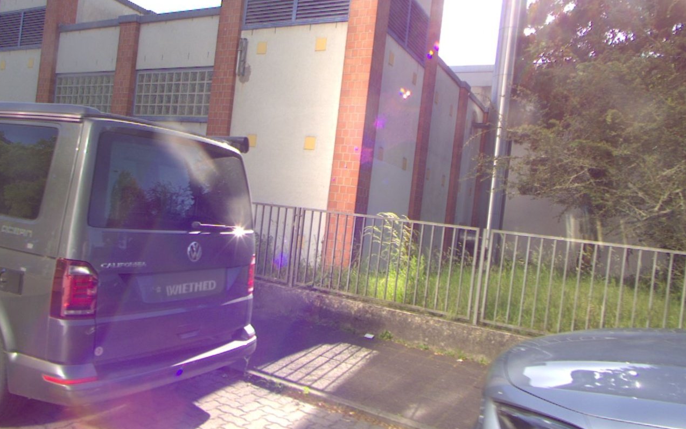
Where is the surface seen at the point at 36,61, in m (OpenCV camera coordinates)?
(-7.51, -3.62, 12.54)

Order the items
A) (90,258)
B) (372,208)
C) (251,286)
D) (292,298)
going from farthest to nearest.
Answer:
(372,208) → (292,298) → (251,286) → (90,258)

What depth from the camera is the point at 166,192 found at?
3.30 metres

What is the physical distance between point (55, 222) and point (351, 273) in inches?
175

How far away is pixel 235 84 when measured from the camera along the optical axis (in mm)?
9729

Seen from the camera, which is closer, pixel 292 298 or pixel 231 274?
pixel 231 274

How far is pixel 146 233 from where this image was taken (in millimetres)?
3144

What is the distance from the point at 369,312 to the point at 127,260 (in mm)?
4025

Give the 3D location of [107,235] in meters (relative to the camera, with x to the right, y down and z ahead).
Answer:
(-1.33, 0.12, 2.92)

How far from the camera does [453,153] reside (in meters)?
13.4

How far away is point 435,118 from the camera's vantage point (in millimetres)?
11928

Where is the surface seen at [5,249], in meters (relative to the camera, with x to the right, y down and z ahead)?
(-1.98, 0.20, 2.98)

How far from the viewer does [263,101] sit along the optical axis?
9.43 meters

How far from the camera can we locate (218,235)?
3664 mm

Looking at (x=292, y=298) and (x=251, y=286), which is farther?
(x=292, y=298)

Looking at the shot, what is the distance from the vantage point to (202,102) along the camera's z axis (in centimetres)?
1006

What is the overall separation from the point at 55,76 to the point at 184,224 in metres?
11.0

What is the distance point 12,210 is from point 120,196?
598mm

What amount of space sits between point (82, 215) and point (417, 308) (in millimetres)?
4396

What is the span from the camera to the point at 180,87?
409 inches

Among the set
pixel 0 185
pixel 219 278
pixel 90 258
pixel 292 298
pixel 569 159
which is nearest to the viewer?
pixel 90 258

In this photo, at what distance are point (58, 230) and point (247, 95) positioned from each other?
710 centimetres

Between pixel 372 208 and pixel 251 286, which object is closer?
pixel 251 286
